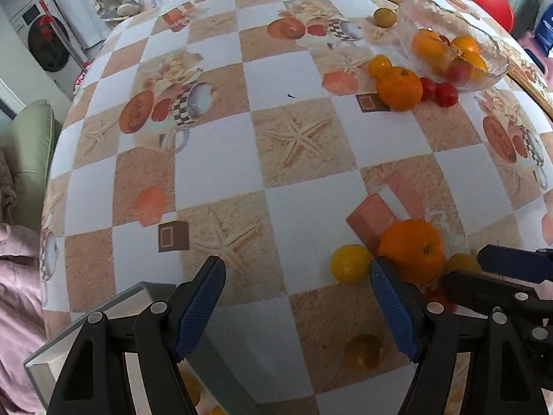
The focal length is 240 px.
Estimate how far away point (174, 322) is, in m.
0.07
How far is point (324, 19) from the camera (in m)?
0.22
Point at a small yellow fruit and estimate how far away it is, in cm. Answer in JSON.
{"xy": [352, 259], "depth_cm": 12.2}
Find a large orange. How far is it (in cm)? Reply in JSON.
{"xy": [412, 243], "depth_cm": 10.8}
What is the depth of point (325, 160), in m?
0.16
